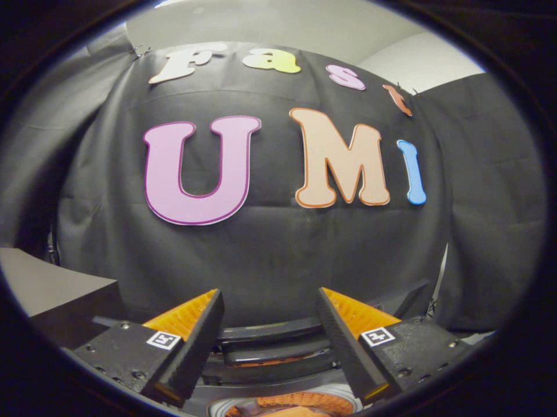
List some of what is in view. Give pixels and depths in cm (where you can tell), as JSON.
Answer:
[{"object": "black cloth wall", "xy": [269, 255], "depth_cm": 42.2}, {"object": "lighter room wall", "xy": [420, 58]}, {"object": "washing machine", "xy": [272, 354]}]

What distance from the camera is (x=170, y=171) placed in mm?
396

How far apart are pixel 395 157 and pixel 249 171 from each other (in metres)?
0.518

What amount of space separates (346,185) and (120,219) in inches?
23.34

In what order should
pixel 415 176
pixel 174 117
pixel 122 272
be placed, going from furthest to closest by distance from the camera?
pixel 415 176 → pixel 174 117 → pixel 122 272

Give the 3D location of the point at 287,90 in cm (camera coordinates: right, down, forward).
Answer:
(3.2, -43.0, 49.0)

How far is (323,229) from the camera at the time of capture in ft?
1.490

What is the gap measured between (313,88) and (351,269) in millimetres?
669

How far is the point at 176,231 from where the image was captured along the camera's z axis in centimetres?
38.8

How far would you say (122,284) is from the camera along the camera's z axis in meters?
0.332

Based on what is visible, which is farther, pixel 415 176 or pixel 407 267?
pixel 415 176

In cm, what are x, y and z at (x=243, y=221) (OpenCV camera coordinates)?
(-7.7, 3.3, 41.7)

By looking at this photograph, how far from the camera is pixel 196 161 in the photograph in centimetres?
41.2

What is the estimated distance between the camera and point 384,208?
0.510 metres

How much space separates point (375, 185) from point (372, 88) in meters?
0.596

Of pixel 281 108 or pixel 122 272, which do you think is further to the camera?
pixel 281 108

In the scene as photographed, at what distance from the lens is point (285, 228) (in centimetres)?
43.4

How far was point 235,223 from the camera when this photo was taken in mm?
414
